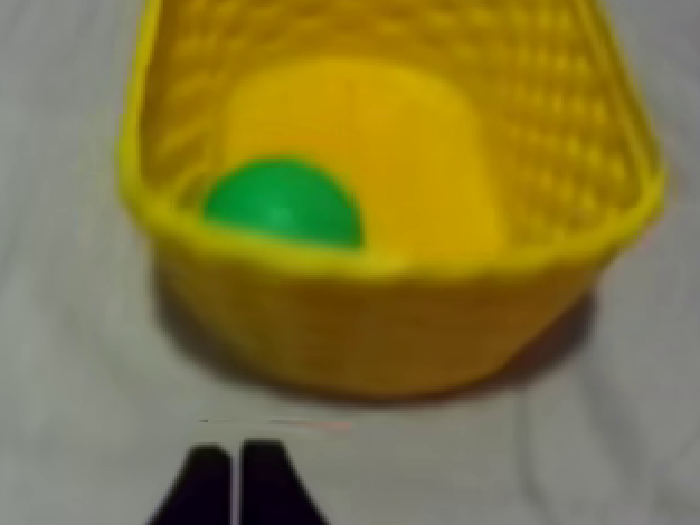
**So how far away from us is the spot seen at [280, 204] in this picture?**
29.1 centimetres.

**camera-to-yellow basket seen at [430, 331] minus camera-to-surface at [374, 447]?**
-4.7 centimetres.

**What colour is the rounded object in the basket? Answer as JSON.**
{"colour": "green"}

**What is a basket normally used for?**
It is used for holding or carrying things.

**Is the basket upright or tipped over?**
The basket is upright.

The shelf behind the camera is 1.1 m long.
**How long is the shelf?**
1.1 m long

